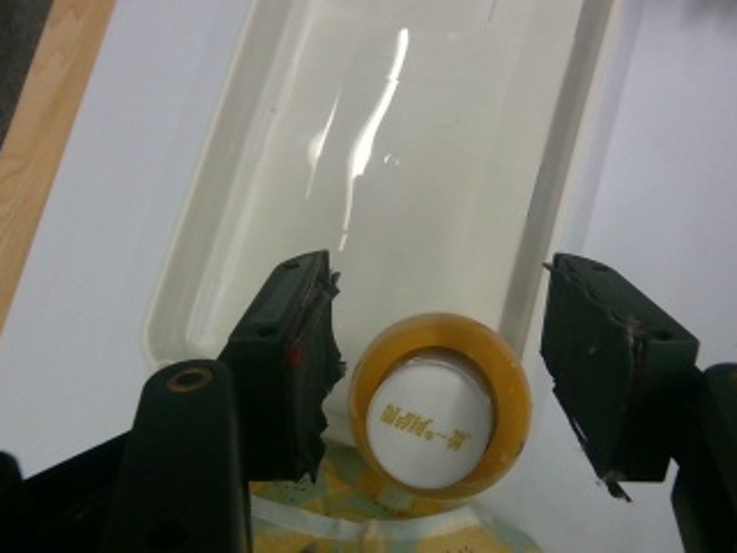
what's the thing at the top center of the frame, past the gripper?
a white plastic tray
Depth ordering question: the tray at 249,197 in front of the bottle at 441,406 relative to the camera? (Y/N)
N
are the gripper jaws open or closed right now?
open
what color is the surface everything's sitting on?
white, with a wood edge at left
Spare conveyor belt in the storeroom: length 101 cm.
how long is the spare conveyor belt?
101 cm
